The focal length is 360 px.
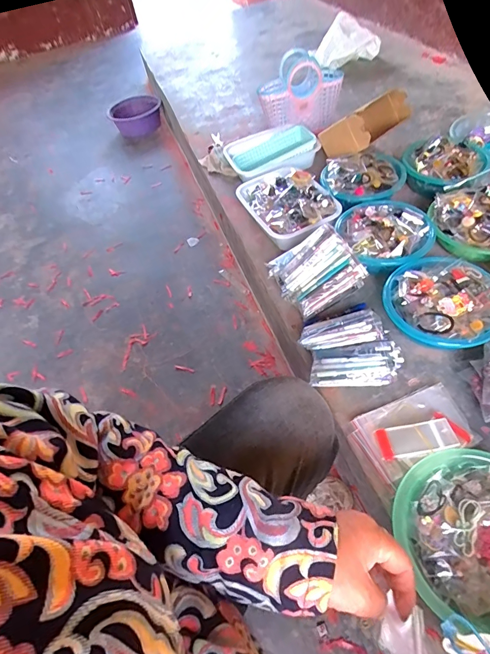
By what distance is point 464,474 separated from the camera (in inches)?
21.77

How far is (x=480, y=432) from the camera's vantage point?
0.636 meters

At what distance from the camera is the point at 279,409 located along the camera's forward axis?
41.5 cm

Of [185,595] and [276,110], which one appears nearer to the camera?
[185,595]

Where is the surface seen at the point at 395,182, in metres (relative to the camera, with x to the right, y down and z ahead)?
(0.385, -0.371, 0.927)

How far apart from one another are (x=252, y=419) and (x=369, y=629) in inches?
20.97

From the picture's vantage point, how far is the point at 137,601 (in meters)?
0.193

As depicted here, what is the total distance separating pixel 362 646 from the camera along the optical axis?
0.634 meters

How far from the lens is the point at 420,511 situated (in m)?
0.540

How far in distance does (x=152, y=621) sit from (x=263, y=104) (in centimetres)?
131.6

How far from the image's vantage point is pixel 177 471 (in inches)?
11.76

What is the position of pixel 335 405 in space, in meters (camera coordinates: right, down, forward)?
(0.175, 0.153, 0.700)

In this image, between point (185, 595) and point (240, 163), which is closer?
point (185, 595)

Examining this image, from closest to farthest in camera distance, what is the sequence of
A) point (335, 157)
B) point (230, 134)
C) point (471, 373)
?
point (471, 373) → point (335, 157) → point (230, 134)

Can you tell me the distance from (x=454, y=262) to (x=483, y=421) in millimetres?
322

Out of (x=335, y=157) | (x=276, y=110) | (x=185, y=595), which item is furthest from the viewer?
(x=276, y=110)

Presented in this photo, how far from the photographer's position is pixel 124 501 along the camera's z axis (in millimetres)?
283

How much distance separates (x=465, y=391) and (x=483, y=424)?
0.063 metres

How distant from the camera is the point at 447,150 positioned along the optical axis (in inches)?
37.35

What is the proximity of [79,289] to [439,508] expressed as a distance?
123.0 cm

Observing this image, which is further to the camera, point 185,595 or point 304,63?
point 304,63

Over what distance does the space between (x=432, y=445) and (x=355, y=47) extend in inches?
60.71

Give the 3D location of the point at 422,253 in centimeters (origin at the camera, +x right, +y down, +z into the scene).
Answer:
(38.9, -16.2, 79.5)
